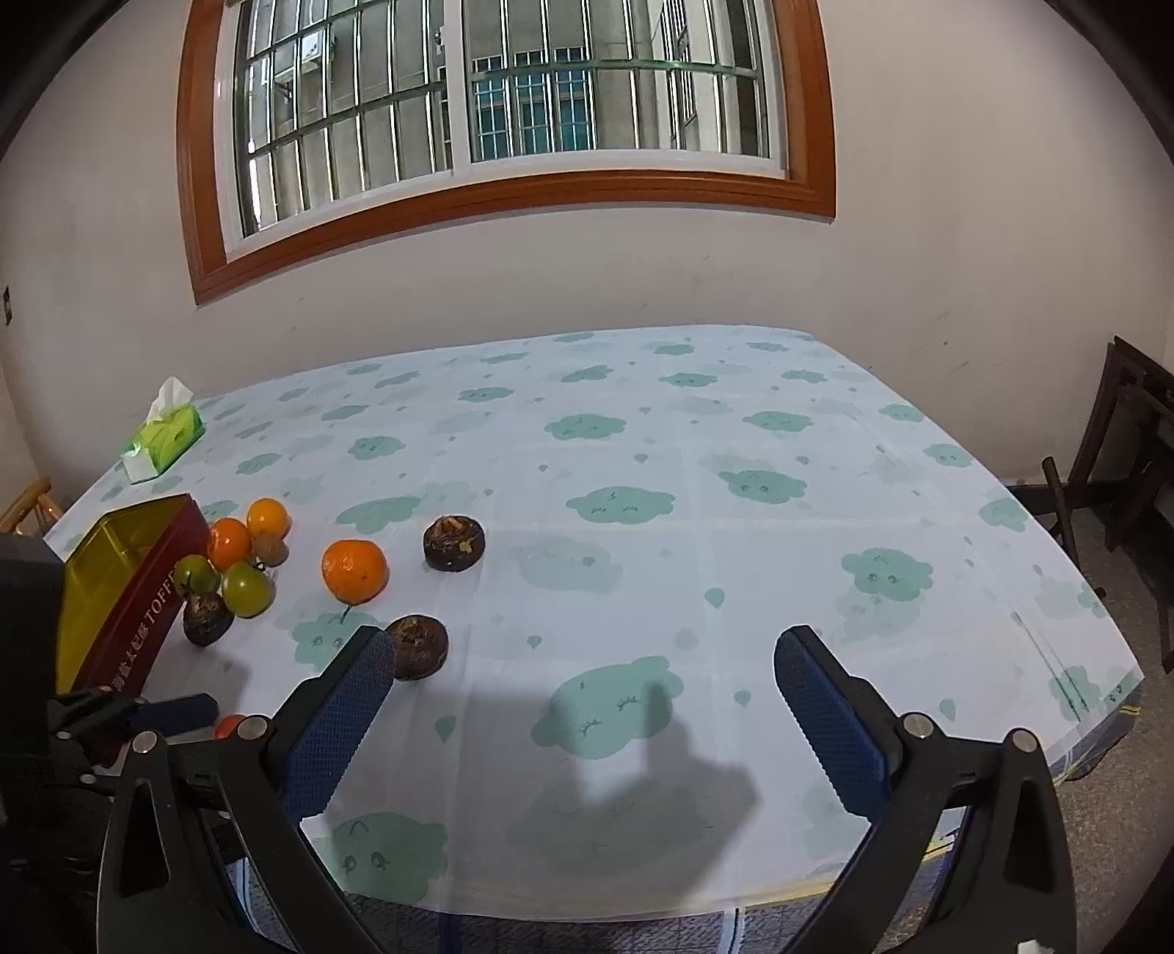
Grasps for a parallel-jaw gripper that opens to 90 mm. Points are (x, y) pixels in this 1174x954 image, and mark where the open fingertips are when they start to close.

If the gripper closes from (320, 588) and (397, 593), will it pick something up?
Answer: Yes

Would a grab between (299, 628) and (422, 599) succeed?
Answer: No

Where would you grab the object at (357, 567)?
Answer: [[323, 597], [400, 565]]

